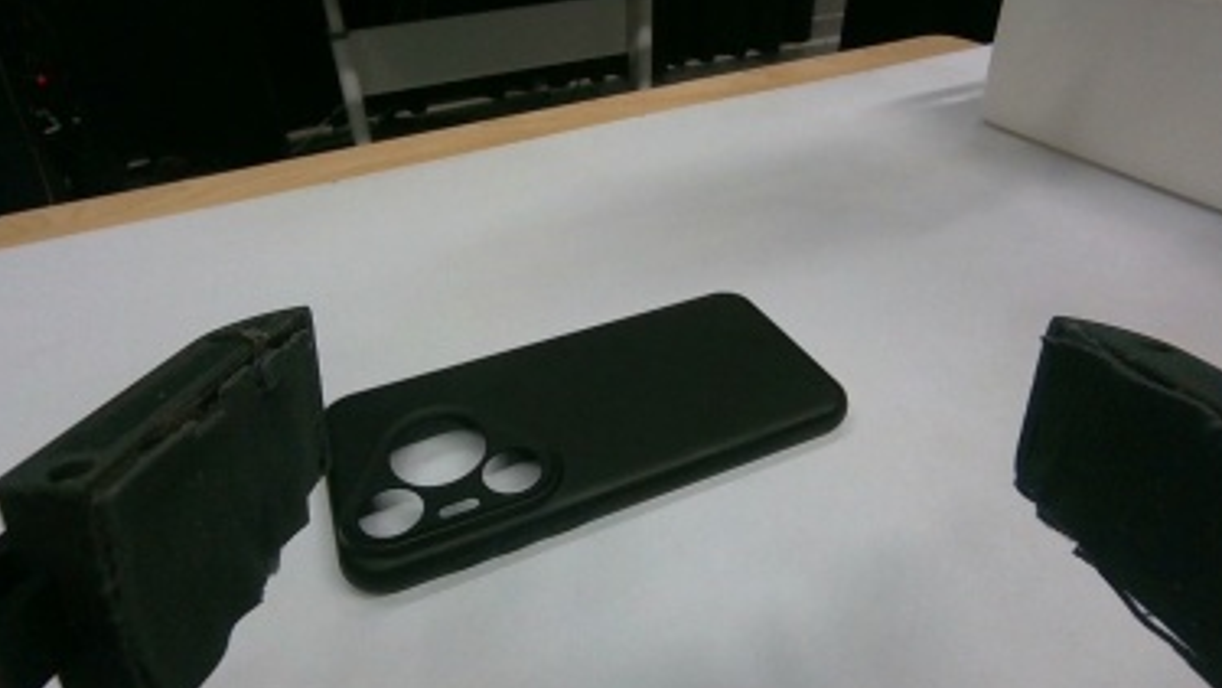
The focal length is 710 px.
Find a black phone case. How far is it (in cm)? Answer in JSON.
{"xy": [646, 402], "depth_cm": 23.3}
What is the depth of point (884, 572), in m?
0.191
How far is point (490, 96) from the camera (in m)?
2.206
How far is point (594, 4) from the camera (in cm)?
178.4
